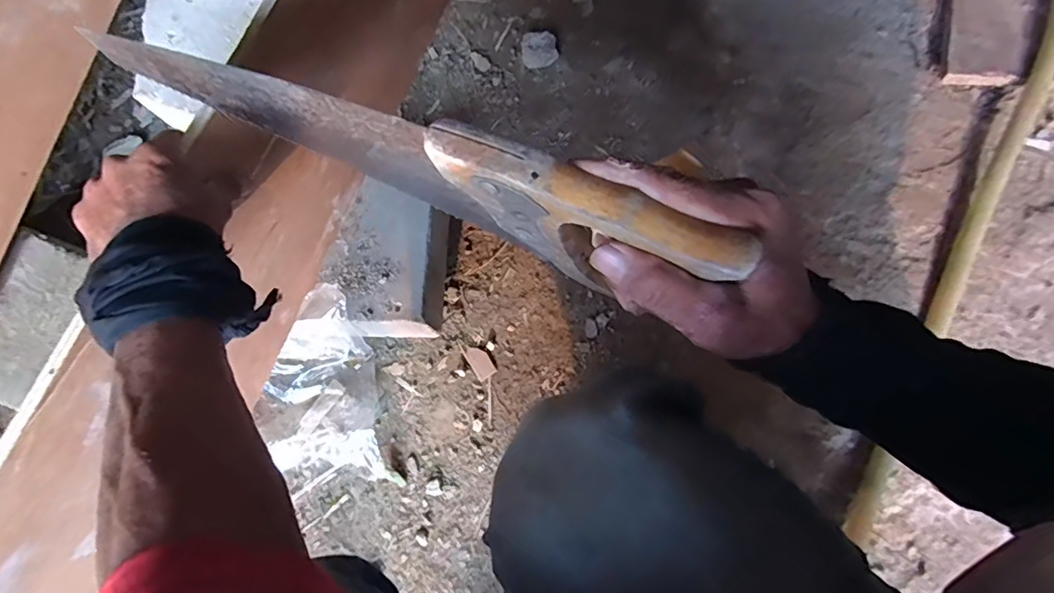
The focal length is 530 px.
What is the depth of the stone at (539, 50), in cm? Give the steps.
Edge pixels: (519, 52), (559, 52)
Real size: about 5.7 cm
Apparent size = 559 - 519 = 40 px
Depth = focal length * real size / apparent size = 530 * 5.7 / 40 = 75.5 cm
